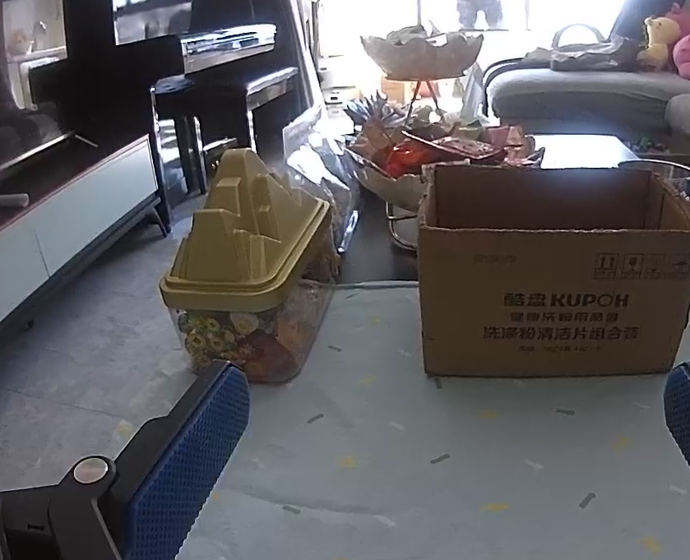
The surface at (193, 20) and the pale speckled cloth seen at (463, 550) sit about 261.0 cm from each other.
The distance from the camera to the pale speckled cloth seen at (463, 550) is 29.2 cm.
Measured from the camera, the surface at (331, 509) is 33.7 cm away.
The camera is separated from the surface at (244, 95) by 203.7 cm.
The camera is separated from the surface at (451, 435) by 38.4 cm.
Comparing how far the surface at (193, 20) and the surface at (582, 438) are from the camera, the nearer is the surface at (582, 438).
